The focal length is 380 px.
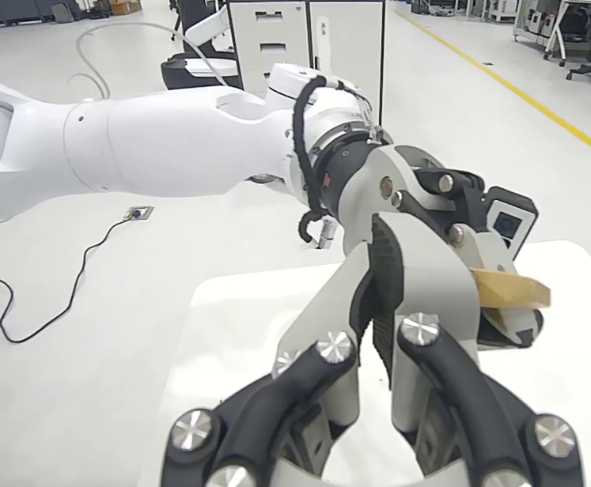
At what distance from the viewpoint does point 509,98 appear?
9.814 ft

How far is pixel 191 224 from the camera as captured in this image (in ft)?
6.486

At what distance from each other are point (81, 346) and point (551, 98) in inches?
147.00

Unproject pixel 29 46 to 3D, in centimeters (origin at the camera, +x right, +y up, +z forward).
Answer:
(-313.6, 232.9, 466.9)

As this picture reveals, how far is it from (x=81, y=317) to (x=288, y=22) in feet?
5.567

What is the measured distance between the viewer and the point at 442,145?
2404 mm

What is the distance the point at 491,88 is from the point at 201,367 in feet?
12.359

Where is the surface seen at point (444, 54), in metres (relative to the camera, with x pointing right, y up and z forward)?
(1.812, 2.309, 4.277)

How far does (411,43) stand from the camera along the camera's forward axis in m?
4.816

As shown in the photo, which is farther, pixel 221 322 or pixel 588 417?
pixel 221 322

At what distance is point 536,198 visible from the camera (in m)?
1.802

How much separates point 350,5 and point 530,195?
137.2 cm

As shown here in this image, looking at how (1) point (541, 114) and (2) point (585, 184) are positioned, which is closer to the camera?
(2) point (585, 184)

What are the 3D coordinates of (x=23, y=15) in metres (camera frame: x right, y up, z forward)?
(-3.654, 3.053, 5.250)

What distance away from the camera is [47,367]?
1371 mm

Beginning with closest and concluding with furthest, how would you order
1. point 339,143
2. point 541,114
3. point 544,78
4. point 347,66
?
1. point 339,143
2. point 347,66
3. point 541,114
4. point 544,78

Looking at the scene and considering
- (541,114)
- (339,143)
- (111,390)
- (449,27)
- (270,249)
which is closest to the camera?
(339,143)

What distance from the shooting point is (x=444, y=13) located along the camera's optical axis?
5653mm

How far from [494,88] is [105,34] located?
4775 mm

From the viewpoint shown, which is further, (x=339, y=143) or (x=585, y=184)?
(x=585, y=184)

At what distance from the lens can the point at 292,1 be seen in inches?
75.02

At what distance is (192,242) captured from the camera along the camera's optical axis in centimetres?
185.9

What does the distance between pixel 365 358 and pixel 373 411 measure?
2.64 inches
